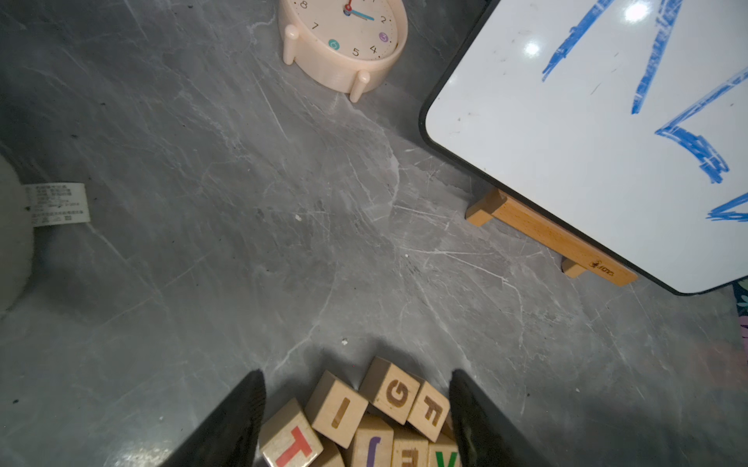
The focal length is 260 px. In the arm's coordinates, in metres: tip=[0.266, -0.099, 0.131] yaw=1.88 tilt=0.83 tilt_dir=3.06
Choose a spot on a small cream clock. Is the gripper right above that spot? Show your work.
Small cream clock: pixel (344, 37)
Spot straight below the gripper: (303, 347)
Offset right in the image ~ 0.015 m
Offset up in the image ~ 0.252 m
Image right, in the arm's axes = (cos(yaw), sin(yaw)) = (cos(1.88), sin(1.88)) = (-0.304, 0.953)
Image up, in the arm's axes = (-sin(yaw), cos(yaw)) = (-0.953, -0.304)
Move = offset right * image right + offset up * image up = 0.015 * (-0.304, 0.953) + 0.252 * (-0.953, -0.304) = (-0.245, -0.062) m
Goal = tip + move = (0.266, -0.099) + (-0.245, -0.062) = (0.021, -0.161) m
Length of the move = sqrt((-0.245)**2 + (-0.062)**2) = 0.253 m
Lined up (within 0.02 m)? 0.253 >= 0.02, so no
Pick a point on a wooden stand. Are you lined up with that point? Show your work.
Wooden stand: pixel (583, 257)
Spot straight below the gripper: (303, 347)
Offset right in the image ~ 0.269 m
Offset up in the image ~ 0.076 m
Image right, in the arm's axes = (cos(yaw), sin(yaw)) = (cos(1.88), sin(1.88)) = (-0.304, 0.953)
Image up, in the arm's axes = (-sin(yaw), cos(yaw)) = (-0.953, -0.304)
Move = offset right * image right + offset up * image up = 0.269 * (-0.304, 0.953) + 0.076 * (-0.953, -0.304) = (-0.154, 0.233) m
Goal = tip + move = (0.266, -0.099) + (-0.154, 0.233) = (0.112, 0.134) m
Length of the move = sqrt((-0.154)**2 + 0.233**2) = 0.279 m
Lined up (within 0.02 m)? 0.279 >= 0.02, so no
